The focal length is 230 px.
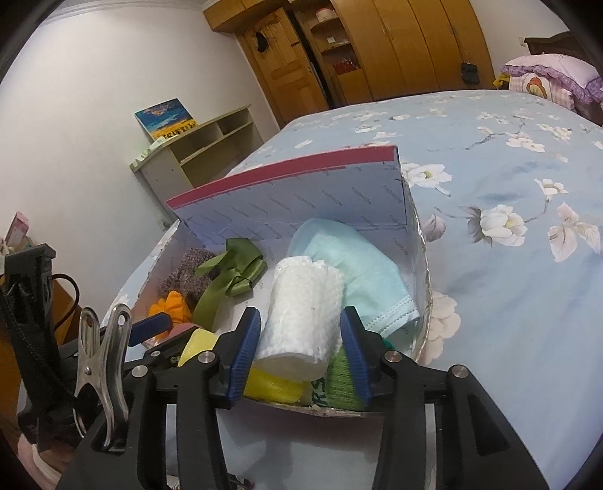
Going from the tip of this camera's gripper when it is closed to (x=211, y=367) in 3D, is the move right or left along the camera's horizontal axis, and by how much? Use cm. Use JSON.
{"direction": "left", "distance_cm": 3.3}

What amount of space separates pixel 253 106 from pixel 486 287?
3.21 meters

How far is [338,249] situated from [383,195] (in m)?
0.06

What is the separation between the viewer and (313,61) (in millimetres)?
2281

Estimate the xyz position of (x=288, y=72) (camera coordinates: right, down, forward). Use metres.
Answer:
(-0.182, -2.431, 2.415)

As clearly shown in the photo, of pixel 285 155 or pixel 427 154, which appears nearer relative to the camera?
pixel 427 154

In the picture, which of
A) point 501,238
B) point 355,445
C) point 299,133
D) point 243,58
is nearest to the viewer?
point 355,445

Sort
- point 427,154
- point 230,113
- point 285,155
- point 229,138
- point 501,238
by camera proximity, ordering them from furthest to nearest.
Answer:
point 229,138
point 230,113
point 285,155
point 427,154
point 501,238

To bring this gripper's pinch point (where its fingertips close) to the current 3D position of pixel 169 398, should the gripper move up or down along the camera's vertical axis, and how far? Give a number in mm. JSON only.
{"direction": "down", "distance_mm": 17}

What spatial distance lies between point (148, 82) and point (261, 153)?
5.117ft

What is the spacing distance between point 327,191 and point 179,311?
17.7 cm

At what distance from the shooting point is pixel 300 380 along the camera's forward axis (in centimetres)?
10.5

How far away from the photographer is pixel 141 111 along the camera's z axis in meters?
1.16

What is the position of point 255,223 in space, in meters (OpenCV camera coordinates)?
(-0.052, -0.034, 0.258)

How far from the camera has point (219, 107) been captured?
1979 mm

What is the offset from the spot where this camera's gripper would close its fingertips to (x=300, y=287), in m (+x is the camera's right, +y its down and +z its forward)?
(-0.002, -0.017, 0.002)

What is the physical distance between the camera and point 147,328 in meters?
0.17

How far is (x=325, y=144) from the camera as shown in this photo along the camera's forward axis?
526mm

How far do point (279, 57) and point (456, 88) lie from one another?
2253 millimetres

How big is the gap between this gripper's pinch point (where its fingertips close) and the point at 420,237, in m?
0.09

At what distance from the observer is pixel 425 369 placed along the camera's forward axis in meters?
0.07

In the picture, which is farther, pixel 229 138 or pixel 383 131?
pixel 229 138

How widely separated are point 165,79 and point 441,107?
2078 mm

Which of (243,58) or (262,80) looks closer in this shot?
(243,58)

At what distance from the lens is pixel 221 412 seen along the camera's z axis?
0.14 meters

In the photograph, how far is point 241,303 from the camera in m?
0.22

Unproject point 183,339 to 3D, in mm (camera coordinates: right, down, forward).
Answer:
(-85, 62, 144)
